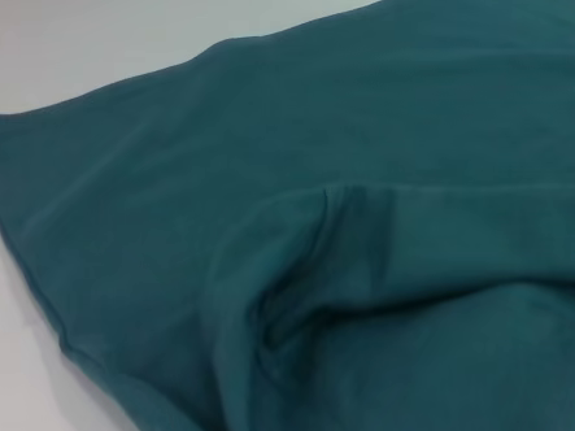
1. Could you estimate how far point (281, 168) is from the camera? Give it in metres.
It's roughly 0.409m from the lens.
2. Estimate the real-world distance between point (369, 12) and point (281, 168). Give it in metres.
About 0.211m, straight-line.
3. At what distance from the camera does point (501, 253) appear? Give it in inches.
12.5in from the camera.
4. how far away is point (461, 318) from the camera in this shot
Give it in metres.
0.298m.
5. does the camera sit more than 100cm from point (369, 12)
nope
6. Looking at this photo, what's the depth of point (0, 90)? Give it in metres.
Estimated at 0.536m.
